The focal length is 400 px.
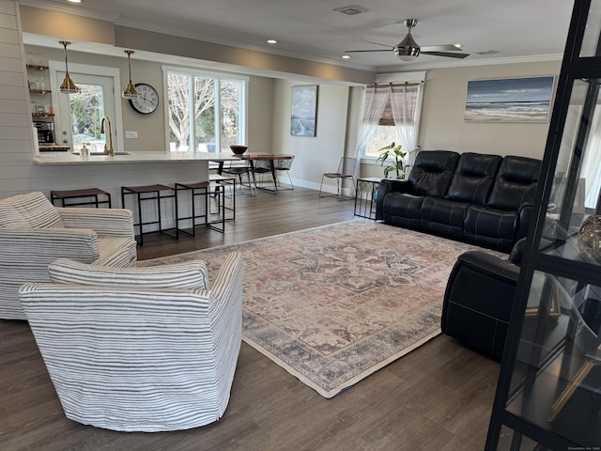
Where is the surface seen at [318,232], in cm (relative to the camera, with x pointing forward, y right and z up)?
(550, 25, -10)

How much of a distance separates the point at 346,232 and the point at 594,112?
4.36 metres

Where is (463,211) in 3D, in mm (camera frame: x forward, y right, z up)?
(5281, 2132, 178)

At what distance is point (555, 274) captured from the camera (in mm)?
1282

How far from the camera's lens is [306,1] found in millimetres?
3693

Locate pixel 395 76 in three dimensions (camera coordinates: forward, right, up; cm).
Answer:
(734, 173, 271)

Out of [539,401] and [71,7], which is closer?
[539,401]

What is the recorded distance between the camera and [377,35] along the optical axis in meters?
4.96

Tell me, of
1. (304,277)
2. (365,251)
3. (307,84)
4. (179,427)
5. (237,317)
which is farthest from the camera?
(307,84)

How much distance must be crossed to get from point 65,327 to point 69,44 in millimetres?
4157

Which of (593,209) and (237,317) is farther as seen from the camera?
(237,317)

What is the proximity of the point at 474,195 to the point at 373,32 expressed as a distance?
2562mm

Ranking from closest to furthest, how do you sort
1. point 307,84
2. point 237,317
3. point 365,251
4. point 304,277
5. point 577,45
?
point 577,45, point 237,317, point 304,277, point 365,251, point 307,84

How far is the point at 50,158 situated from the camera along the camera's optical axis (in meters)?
4.36

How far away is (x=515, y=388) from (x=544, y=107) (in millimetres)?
5515

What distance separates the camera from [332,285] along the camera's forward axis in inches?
146

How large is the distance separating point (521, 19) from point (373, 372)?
370cm

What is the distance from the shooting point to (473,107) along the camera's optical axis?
6.38 metres

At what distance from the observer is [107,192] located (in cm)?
480

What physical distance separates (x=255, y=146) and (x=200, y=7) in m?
5.39

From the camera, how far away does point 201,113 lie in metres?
8.37

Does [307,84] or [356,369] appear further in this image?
[307,84]

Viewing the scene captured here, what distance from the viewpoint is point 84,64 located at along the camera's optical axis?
6512 mm
